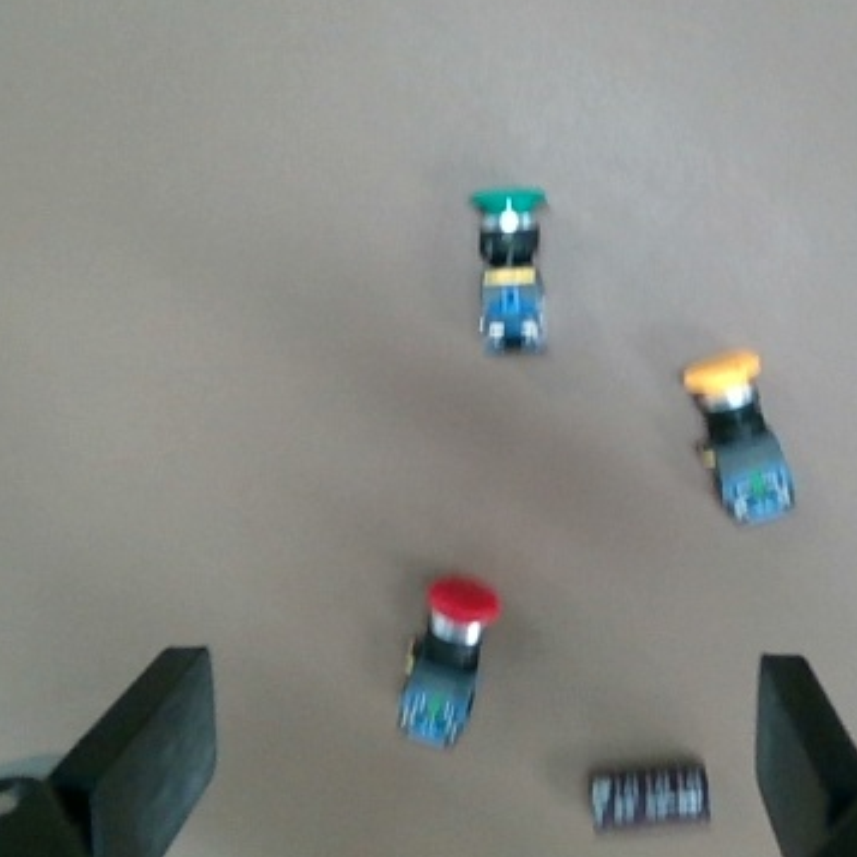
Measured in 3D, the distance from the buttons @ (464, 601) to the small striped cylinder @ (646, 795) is 140 millimetres.
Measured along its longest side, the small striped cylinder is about 63 millimetres.
